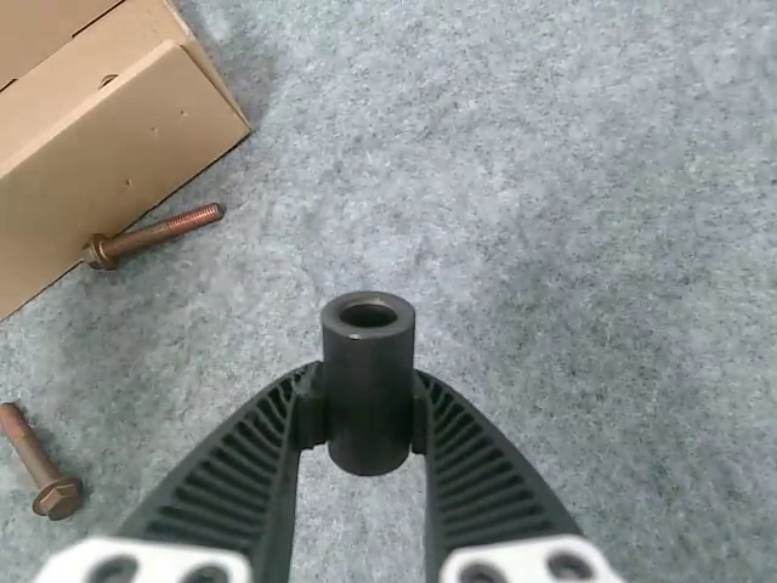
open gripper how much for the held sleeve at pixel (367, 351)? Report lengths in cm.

1.9 cm

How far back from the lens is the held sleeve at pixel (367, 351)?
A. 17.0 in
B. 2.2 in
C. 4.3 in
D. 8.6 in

C.

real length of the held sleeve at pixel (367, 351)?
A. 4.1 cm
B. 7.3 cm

A.

